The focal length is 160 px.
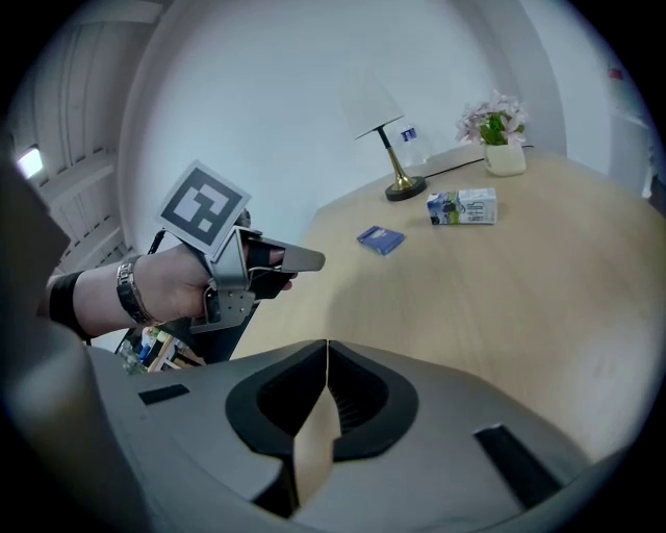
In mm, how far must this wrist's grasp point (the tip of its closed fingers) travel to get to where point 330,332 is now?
129

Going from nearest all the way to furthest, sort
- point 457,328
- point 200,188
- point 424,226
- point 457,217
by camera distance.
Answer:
1. point 200,188
2. point 457,328
3. point 457,217
4. point 424,226

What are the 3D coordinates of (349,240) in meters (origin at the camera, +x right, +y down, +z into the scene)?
(0.049, -0.066, 0.405)

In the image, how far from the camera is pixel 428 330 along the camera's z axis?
0.500 feet

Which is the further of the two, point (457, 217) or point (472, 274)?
point (457, 217)

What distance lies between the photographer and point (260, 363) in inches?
2.58

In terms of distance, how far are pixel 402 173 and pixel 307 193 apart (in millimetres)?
580

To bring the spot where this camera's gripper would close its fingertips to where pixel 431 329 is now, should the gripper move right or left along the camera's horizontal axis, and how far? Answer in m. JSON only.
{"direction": "right", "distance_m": 0.120}

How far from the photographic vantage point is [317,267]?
0.180m

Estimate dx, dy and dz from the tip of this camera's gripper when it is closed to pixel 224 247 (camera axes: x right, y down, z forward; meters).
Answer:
(-0.078, -0.068, 0.005)

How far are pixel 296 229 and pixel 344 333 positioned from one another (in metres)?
0.924

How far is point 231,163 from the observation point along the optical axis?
2.551 ft

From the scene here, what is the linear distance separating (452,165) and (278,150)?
31.71 inches

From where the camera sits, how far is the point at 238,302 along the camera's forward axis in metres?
0.141

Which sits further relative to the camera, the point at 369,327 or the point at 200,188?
the point at 369,327

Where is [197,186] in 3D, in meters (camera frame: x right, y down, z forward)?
(-0.106, -0.063, 0.095)

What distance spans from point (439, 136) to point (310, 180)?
0.681 metres

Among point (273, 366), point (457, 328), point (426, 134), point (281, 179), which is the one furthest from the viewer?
point (281, 179)

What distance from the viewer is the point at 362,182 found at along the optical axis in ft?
2.443

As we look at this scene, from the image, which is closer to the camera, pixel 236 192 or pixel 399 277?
pixel 236 192

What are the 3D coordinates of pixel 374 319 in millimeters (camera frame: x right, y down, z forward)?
(59, 72, 204)

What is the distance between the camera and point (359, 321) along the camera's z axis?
21.4cm

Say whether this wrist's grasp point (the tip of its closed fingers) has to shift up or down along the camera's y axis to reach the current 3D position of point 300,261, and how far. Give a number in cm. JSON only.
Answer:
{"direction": "up", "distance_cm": 5.7}

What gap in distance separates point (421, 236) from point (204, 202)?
0.317 metres

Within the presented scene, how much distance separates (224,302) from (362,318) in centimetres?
17.3

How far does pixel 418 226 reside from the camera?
0.956 ft

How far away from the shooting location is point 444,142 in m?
0.511
